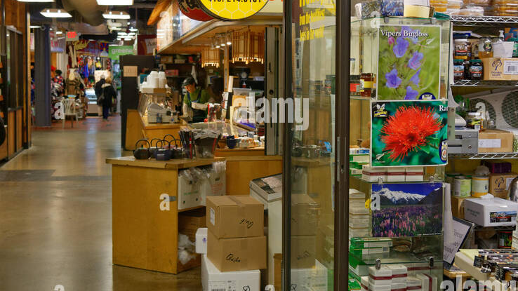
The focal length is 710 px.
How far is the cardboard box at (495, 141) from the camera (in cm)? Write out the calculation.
Opposite edges: (478, 141), (513, 141)
True size: about 21.8 cm
Size in the image = 513 - 478 = 35 px
Depth = focal length * true size / size in the image = 710 * 21.8 / 35 = 442.2 cm
